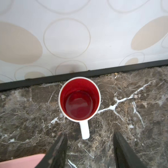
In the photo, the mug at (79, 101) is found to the left of the gripper.
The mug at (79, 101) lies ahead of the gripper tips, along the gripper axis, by 0.151 m.
